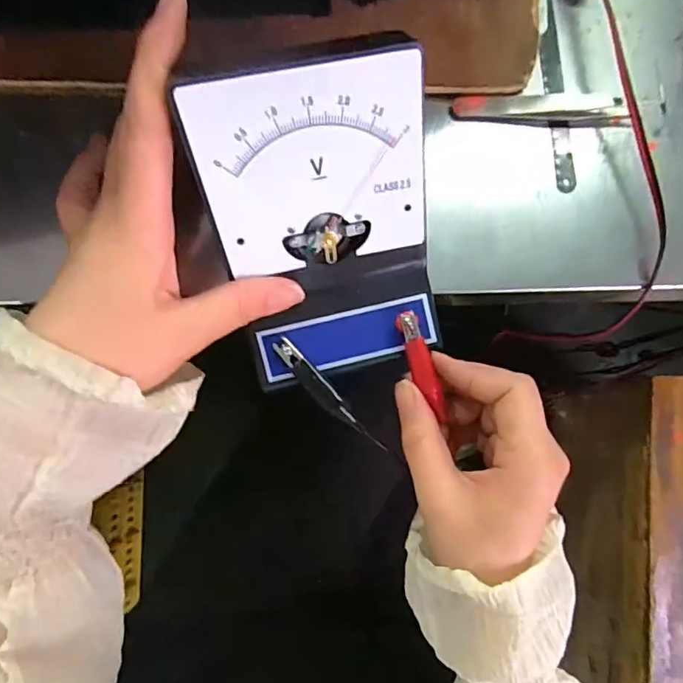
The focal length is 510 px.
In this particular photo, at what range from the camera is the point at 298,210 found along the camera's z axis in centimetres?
23.1

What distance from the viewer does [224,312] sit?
0.235m

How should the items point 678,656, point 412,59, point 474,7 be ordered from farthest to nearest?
point 678,656, point 474,7, point 412,59

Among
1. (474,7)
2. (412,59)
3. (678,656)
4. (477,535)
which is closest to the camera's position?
(412,59)

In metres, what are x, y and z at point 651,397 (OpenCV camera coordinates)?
(0.260, 0.048, 0.400)

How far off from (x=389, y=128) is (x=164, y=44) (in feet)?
0.280

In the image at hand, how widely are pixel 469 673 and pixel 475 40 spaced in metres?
0.343

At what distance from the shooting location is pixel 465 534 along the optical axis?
227 millimetres

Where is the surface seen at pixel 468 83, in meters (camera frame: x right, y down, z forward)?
(0.072, -0.140, 0.295)

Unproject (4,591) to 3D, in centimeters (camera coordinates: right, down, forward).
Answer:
(-14.6, 11.0, 22.0)

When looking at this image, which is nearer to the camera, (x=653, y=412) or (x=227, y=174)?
(x=227, y=174)

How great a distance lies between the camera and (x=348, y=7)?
293 mm

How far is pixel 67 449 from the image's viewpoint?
8.12 inches

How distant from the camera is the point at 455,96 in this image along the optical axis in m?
0.296

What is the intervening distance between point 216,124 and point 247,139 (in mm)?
12

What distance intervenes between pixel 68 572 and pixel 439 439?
0.189 m

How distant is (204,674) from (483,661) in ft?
1.005

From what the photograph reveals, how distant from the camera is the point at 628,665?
1.284ft

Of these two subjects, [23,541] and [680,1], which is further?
[680,1]

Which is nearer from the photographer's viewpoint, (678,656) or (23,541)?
(23,541)

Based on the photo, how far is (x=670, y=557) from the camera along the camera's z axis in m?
0.380

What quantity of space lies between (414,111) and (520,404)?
0.430 ft

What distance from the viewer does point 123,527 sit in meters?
0.936
